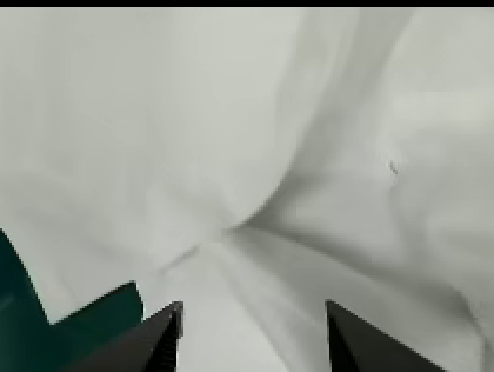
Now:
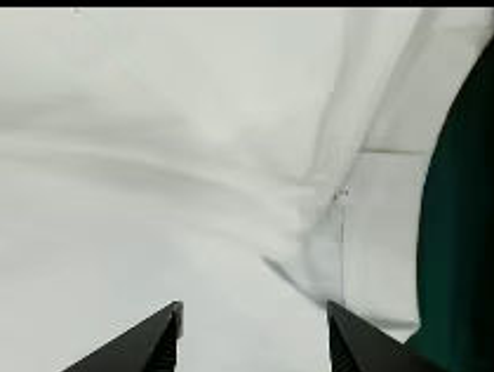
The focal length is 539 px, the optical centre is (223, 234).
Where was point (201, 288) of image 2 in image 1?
out of view
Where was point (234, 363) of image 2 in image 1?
out of view
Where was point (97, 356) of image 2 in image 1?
on the gripper
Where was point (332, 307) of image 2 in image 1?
on the gripper
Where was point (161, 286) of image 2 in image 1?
out of view
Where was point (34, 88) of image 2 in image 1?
out of view
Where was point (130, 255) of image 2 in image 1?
out of view
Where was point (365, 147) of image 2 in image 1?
out of view
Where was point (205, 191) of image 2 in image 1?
out of view
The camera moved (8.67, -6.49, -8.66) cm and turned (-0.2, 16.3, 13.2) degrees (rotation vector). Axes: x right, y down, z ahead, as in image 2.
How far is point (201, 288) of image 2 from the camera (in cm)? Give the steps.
Same point in image 1: out of view, so can't triangulate
Estimated depth: about 26.0 cm
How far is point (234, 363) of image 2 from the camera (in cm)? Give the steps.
Same point in image 1: out of view, so can't triangulate
Estimated depth: about 27.4 cm
